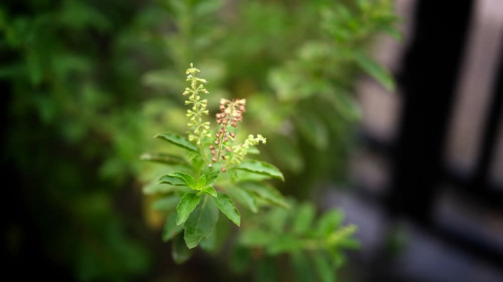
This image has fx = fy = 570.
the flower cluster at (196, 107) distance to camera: 40 cm.
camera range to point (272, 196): 45 cm.
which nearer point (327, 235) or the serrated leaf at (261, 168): The serrated leaf at (261, 168).
